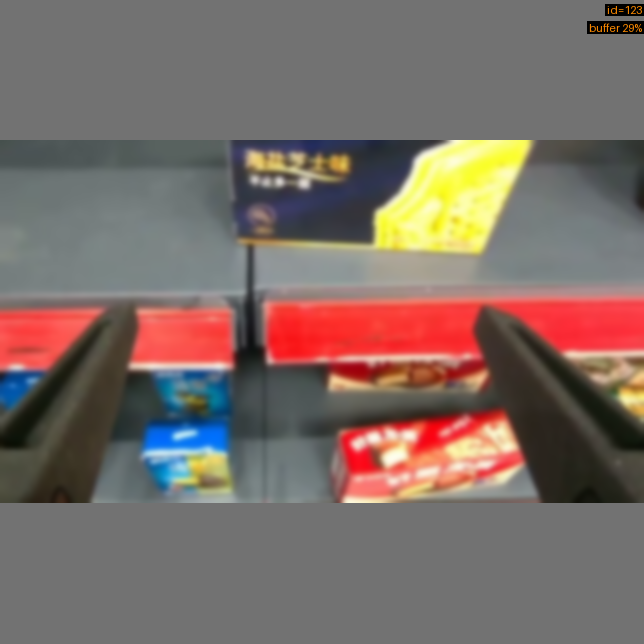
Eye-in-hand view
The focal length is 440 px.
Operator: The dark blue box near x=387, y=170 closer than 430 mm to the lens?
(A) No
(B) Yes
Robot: B
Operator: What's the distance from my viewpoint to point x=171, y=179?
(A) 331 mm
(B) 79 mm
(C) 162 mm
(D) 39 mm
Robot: A
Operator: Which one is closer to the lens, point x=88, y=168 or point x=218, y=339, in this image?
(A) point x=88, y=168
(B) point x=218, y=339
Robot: B
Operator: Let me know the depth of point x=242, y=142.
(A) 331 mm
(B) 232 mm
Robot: B
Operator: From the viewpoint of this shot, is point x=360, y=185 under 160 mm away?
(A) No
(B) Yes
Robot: A
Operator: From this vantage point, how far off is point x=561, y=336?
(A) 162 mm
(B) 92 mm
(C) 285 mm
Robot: C
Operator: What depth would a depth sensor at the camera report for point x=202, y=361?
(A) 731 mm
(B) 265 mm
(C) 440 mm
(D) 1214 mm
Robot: B
